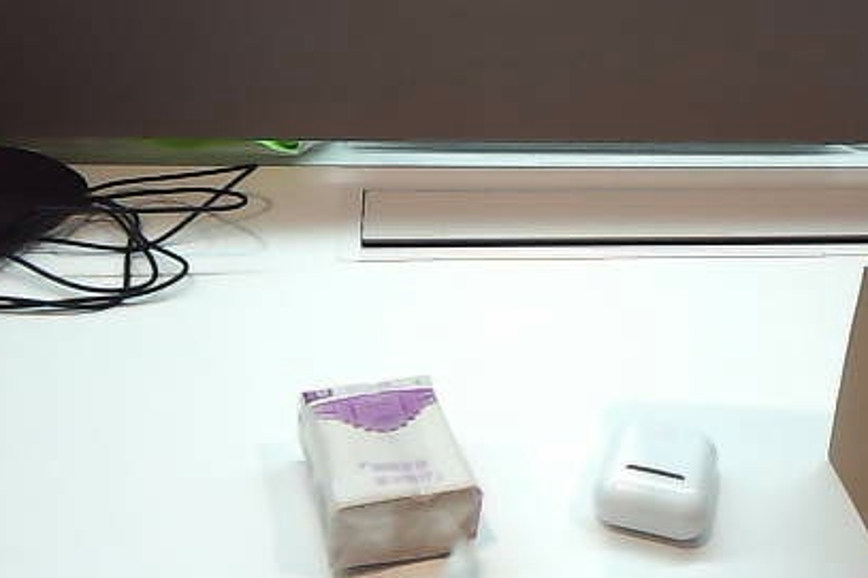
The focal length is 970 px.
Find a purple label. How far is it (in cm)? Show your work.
Position in the image: (376, 410)
Endpoints: (325, 415), (425, 409)
Size in the image = √((425 - 325)² + (415 - 409)²) = 100 px
Physical size ≈ 3.8 cm
Depth = focal length · physical size / size in the image = 970 · 3.8 / 100 = 36.9 cm
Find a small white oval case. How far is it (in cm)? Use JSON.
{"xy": [657, 480], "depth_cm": 34.7}
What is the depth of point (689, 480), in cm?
34.8
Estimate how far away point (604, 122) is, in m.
0.676
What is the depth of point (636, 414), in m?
0.424
